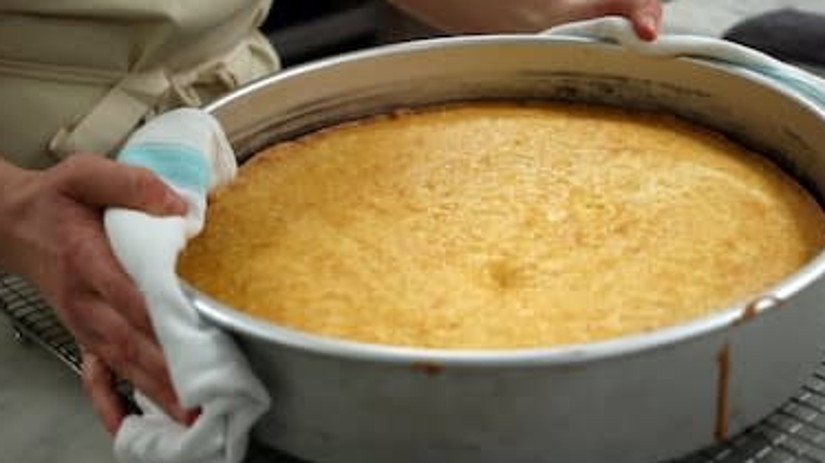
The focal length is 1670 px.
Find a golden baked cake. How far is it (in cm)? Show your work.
Location: (501, 228)
Edge pixels: (188, 245), (823, 214)
Size in pixels = sqrt((823 - 188)**2 + (245 - 214)**2) = 636 px
Physical size ~ 36.3 cm
Depth = focal length * physical size / size in pixels = 1670 * 36.3 / 636 = 95.3 cm
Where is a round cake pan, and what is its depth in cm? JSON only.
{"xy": [565, 380], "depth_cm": 73.5}
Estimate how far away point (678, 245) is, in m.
0.909
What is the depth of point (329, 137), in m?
1.094
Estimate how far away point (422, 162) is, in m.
1.047
